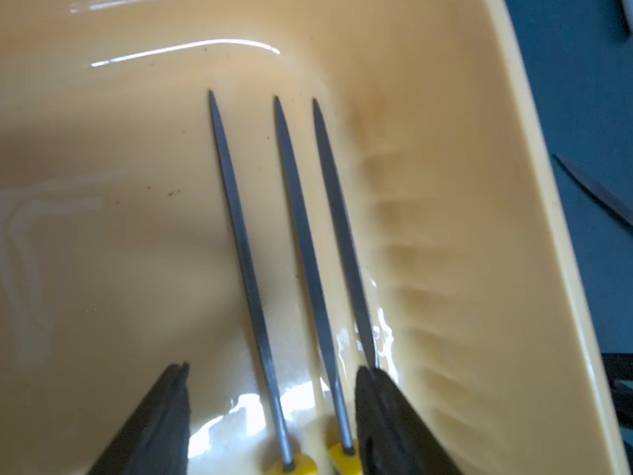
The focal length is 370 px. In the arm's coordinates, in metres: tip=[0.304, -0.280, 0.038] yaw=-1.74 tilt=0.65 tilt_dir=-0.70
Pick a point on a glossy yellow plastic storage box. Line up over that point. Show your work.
Glossy yellow plastic storage box: at (8, 23)
Going straight down, the gripper lands at: (248, 354)
Error right in the picture ≈ -0.068 m
Error up in the picture ≈ 0.091 m
Picture right, in the arm's axes = (cos(yaw), sin(yaw)) = (cos(-1.74), sin(-1.74)) = (-0.168, -0.986)
Picture up, in the arm's axes = (-sin(yaw), cos(yaw)) = (0.986, -0.168)
Move = error right × picture right + error up × picture up = -0.068 × (-0.168, -0.986) + 0.091 × (0.986, -0.168) = (0.101, 0.052) m
New position = tip + move = (0.304, -0.280) + (0.101, 0.052) = (0.405, -0.228) m
Length of the move = √(0.101² + 0.052²) = 0.114 m
Lined up already (within 0.02 m)? 0.114 ≥ 0.02, so no
